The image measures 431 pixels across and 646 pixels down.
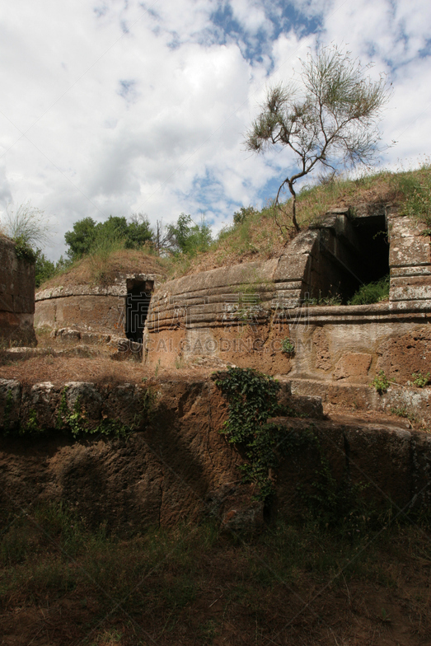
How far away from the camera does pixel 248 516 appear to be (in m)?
3.49

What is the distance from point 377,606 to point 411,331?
11.6ft

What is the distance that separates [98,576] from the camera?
275cm

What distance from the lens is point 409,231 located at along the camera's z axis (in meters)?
6.36

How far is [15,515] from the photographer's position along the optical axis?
10.7 feet

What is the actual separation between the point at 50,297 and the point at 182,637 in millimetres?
11226

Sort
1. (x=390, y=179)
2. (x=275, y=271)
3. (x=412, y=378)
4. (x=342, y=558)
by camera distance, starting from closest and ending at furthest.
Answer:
1. (x=342, y=558)
2. (x=412, y=378)
3. (x=275, y=271)
4. (x=390, y=179)

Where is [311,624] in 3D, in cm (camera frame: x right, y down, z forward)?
(60, 187, 259)

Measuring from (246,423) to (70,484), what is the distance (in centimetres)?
157

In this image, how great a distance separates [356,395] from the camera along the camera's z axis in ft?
18.0

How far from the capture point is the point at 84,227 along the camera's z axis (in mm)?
23914

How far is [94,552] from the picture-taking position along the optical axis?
3.03m

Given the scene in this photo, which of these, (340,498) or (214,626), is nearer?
(214,626)

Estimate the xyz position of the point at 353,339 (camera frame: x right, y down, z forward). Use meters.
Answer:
(1.88, 0.23, 5.76)

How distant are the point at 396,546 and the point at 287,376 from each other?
9.48ft

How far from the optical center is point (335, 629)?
2583 mm

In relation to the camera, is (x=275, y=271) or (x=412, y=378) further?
(x=275, y=271)

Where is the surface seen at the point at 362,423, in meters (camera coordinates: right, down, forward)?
(1.43, 0.98, 4.10)

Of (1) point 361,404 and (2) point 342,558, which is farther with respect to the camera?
(1) point 361,404

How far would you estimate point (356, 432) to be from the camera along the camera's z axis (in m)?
3.83

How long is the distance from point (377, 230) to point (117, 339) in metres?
6.54

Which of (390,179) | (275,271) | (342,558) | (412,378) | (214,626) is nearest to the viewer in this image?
(214,626)

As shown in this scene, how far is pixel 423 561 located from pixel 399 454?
2.86ft
